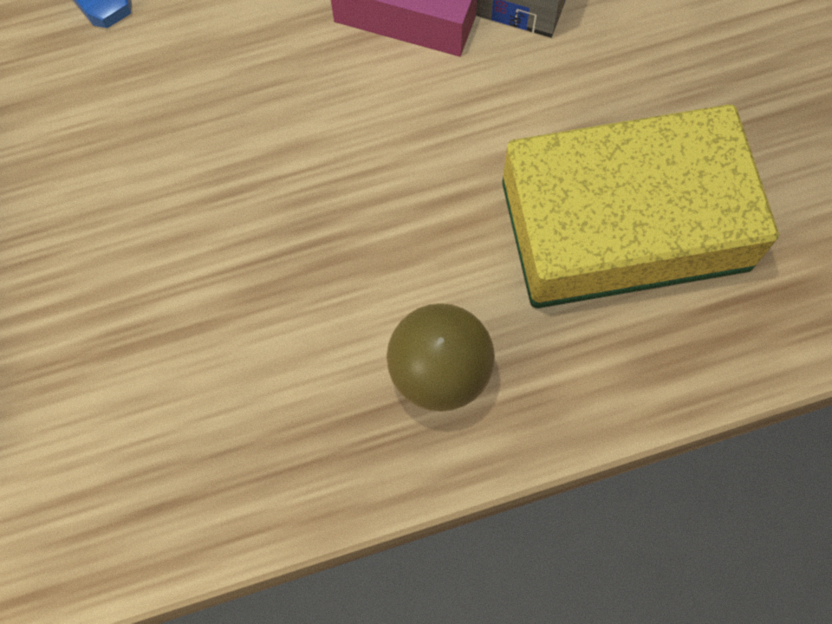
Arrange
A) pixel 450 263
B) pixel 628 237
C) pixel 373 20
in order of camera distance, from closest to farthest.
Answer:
pixel 628 237 < pixel 450 263 < pixel 373 20

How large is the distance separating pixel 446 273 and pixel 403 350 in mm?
58

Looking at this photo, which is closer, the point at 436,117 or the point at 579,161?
the point at 579,161

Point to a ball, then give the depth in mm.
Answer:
[440,357], 337 mm

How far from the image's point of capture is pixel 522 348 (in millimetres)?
378

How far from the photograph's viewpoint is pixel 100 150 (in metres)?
0.41

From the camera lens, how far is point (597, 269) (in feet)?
1.17

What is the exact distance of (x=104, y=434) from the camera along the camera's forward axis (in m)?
0.37

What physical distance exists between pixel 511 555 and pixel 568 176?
794 mm

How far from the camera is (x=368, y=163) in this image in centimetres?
40.8

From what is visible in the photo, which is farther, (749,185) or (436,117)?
(436,117)

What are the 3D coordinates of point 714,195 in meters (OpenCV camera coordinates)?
(0.112, -0.044, 0.363)

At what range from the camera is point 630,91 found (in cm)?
41.8

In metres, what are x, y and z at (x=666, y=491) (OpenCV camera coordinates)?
(0.287, 0.206, 1.111)

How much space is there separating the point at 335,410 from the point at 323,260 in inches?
2.47

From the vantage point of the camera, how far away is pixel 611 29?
429 millimetres

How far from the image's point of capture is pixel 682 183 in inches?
14.36

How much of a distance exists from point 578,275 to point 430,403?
72mm
